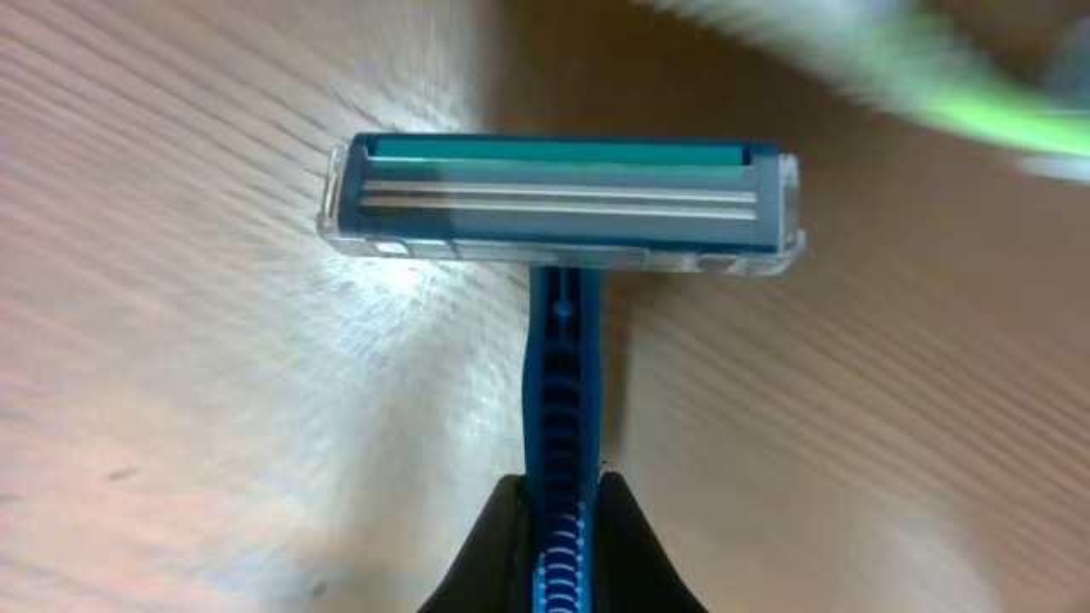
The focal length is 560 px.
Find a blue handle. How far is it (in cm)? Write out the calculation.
Pixel: (562, 372)
Edge pixels: (525, 440), (598, 440)
Size in pixels = 598 - 525 = 73 px
Physical size ≈ 1.0 cm
Distance = focal length * physical size / size in pixels = 560 * 1.0 / 73 = 7.7 cm
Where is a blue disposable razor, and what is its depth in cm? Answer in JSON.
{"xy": [576, 206], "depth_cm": 6.4}
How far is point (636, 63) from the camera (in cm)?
8.9
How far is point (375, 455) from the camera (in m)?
0.14
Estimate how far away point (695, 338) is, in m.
0.12
